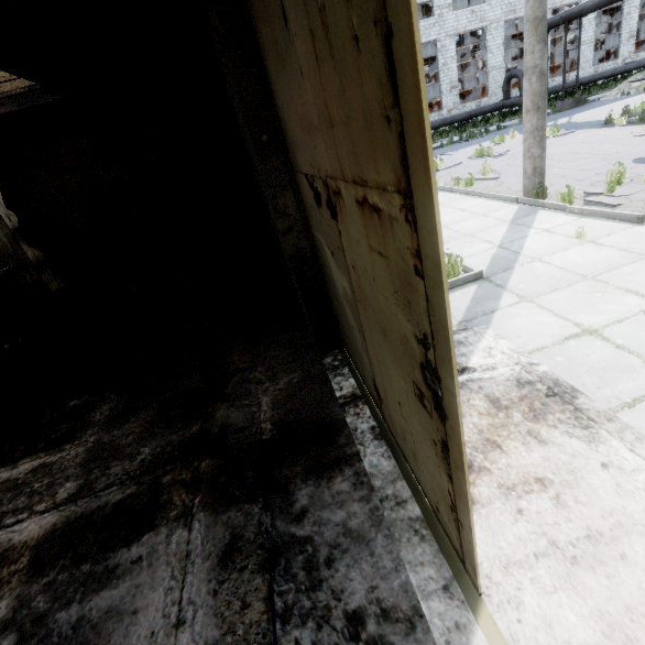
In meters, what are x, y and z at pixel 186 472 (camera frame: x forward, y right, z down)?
(3.23, -1.21, 1.34)

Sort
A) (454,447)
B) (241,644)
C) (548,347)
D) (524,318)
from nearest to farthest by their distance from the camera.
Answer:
(454,447), (241,644), (548,347), (524,318)

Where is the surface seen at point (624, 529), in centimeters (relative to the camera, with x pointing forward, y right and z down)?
(213, 185, 127)

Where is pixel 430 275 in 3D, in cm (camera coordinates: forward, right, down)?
(108, 34, -15)

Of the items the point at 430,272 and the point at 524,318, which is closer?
the point at 430,272

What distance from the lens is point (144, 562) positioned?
102 inches

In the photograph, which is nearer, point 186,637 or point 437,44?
point 186,637

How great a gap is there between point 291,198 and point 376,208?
2.29 metres

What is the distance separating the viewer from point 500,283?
544cm

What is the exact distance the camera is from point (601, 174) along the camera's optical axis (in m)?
8.85

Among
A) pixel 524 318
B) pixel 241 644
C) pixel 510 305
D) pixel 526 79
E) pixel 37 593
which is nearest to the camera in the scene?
pixel 241 644

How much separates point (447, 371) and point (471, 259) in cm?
593

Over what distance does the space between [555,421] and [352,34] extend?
10.6 ft

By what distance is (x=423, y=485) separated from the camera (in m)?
2.35

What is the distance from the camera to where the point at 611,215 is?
6.37 metres

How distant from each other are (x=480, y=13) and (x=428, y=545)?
127 ft

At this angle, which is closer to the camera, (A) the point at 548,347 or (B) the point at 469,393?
(B) the point at 469,393

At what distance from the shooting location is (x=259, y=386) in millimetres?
4073

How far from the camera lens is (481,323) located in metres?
4.68

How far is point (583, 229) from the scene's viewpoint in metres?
6.32

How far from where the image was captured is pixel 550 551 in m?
2.06

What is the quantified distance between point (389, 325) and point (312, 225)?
1897mm

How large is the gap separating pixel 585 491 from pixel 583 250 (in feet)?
15.5
